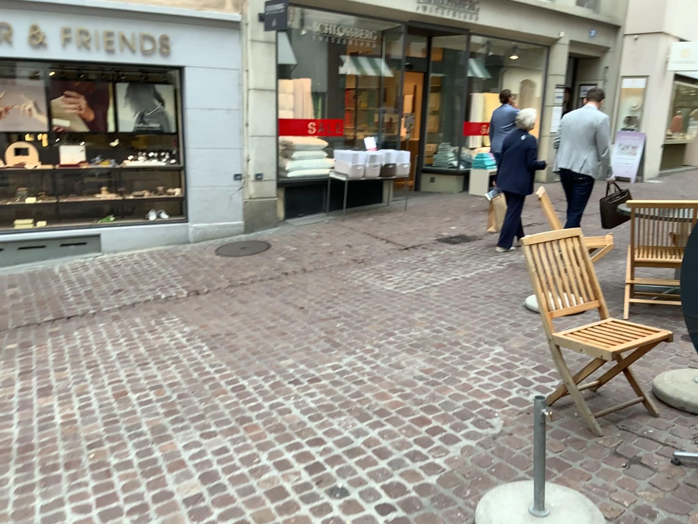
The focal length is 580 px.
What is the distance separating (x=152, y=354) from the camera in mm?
4188

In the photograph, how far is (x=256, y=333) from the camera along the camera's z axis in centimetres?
451

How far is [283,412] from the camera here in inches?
126

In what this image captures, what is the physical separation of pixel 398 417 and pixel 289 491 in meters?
0.79

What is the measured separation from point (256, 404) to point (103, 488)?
94cm

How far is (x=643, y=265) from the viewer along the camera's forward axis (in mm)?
4301

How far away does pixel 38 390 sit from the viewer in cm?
369

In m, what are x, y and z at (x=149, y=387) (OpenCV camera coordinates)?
(-1.20, 0.78, 3.63)

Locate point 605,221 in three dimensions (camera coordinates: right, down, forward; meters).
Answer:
(1.99, -0.31, 4.43)

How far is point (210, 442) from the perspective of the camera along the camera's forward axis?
291 centimetres

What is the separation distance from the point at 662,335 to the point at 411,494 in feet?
4.82

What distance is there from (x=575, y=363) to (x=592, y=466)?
3.75 ft

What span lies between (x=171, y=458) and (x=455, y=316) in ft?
8.25

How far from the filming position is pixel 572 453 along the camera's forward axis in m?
2.60

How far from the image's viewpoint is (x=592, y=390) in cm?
309

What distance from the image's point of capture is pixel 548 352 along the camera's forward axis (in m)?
3.78

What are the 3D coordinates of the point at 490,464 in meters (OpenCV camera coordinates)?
(0.65, 0.89, 2.57)

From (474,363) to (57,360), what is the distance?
2929 mm
